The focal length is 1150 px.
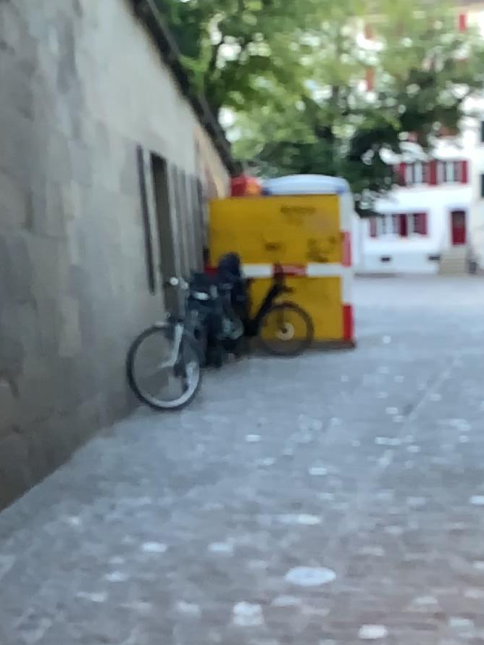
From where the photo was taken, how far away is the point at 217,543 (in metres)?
4.80

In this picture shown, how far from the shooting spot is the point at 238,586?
4.23m

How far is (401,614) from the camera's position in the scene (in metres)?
3.86

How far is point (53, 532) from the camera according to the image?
502 centimetres
